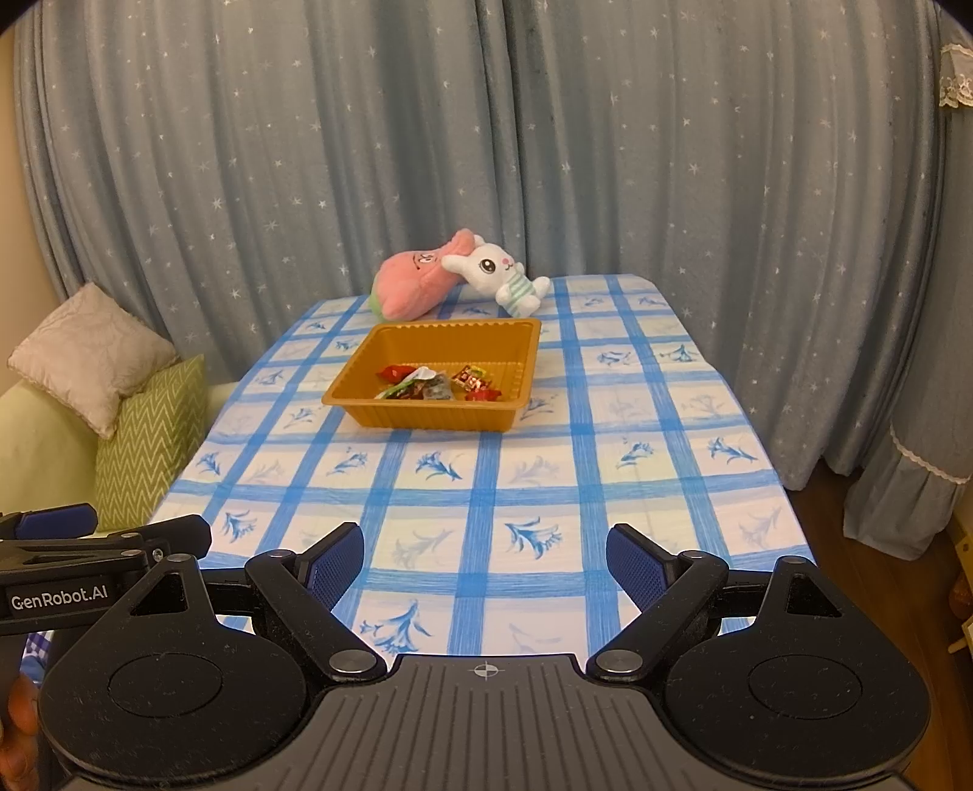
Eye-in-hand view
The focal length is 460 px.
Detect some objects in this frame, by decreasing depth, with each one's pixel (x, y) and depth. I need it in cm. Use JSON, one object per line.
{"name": "green patterned pillow", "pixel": [160, 427], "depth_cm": 91.9}
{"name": "pink plush toy", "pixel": [407, 285], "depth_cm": 79.7}
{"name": "white bunny plush toy", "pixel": [489, 269], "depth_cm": 77.1}
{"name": "orange plastic basket", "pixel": [507, 348], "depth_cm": 68.3}
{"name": "small snack packet", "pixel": [394, 374], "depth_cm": 66.6}
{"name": "small snack packet", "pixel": [471, 378], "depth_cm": 63.7}
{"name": "small snack packet", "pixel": [412, 386], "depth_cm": 62.7}
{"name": "small snack packet", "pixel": [438, 387], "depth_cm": 62.3}

